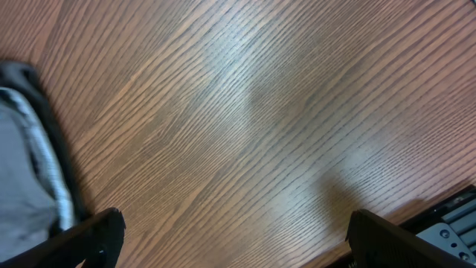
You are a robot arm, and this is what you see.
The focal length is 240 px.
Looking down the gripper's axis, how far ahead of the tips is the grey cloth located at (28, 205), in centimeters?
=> 22 centimetres
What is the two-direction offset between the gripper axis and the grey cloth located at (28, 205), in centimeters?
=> 33 centimetres to the left / 19 centimetres down
